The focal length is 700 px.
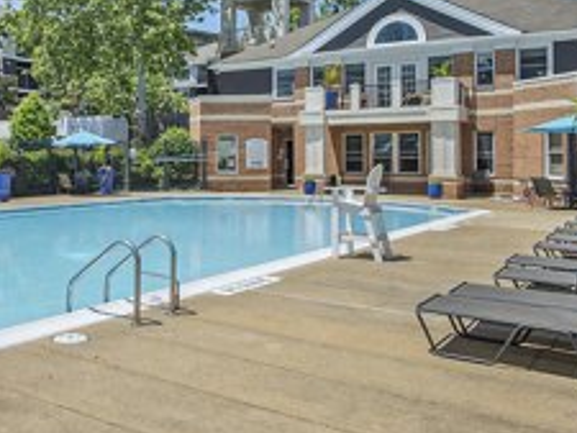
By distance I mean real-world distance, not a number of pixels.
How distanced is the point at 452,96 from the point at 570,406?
2605cm

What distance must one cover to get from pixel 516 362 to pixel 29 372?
3.95 meters

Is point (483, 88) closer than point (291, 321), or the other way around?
point (291, 321)

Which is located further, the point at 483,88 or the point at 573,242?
the point at 483,88

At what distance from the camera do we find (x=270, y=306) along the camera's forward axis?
7879mm

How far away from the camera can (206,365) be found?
563 cm

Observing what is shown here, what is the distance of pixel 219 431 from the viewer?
434cm

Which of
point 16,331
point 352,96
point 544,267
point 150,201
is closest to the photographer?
point 16,331

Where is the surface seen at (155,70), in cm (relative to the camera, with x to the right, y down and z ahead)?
(-671, -743, 3434)

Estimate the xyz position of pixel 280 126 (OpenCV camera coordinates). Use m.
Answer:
(-0.53, -4.43, 34.59)

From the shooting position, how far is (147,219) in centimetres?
2158

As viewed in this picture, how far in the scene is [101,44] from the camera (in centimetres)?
3194

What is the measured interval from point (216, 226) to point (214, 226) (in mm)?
74

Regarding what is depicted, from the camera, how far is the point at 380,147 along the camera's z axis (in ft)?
108

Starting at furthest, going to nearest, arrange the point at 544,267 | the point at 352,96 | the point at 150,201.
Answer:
the point at 352,96 → the point at 150,201 → the point at 544,267

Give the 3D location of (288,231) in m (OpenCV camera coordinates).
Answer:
(-0.12, 0.36, 19.22)

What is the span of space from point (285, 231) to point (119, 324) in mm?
12619

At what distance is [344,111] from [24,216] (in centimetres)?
1690

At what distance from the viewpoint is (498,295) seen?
7108 mm

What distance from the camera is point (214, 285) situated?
8.73 m

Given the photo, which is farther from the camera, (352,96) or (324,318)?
(352,96)

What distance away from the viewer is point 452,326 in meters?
7.48

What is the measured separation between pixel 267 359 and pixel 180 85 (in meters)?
39.9
